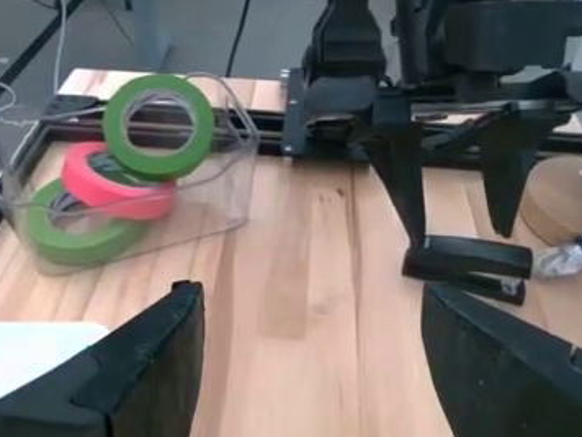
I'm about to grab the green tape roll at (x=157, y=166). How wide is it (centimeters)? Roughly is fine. The physical width of the green tape roll at (x=157, y=166) comes out to 12 cm.
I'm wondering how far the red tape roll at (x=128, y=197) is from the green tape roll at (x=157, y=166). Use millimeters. The actual distance between the green tape roll at (x=157, y=166) and the red tape roll at (x=128, y=197) is close to 50 mm.
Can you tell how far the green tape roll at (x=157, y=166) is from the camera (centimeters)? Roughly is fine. In camera coordinates, the green tape roll at (x=157, y=166) has a depth of 56 cm.
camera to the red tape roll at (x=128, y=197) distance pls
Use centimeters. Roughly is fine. Along the camera's viewing axis, the red tape roll at (x=128, y=197) is 53 cm out.
